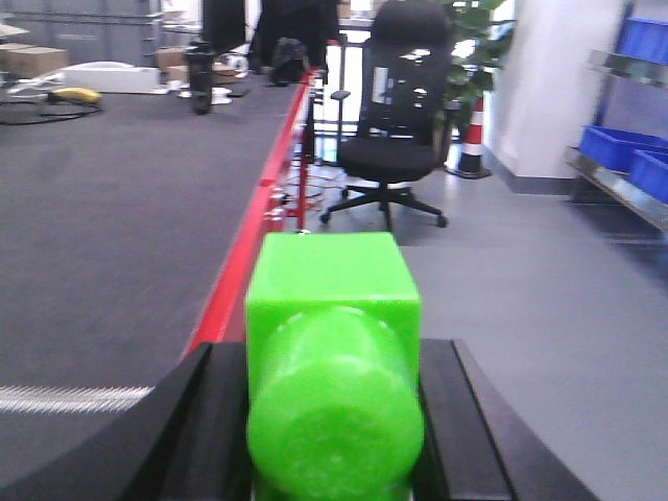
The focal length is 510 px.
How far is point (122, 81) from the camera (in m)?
1.691
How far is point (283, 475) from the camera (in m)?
0.082
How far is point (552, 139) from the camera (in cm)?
318.0
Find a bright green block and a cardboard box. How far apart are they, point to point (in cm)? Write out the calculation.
Bright green block: at (332, 305), depth ≈ 9.0 cm
Cardboard box: at (33, 62), depth ≈ 171.5 cm
Offset across the image ≈ 110.2 cm
Depth offset = 171.5 − 9.0 = 162.5 cm
Total distance = √(offset across the image² + depth offset²) = √(110.2² + 162.5²) = 196.3 cm
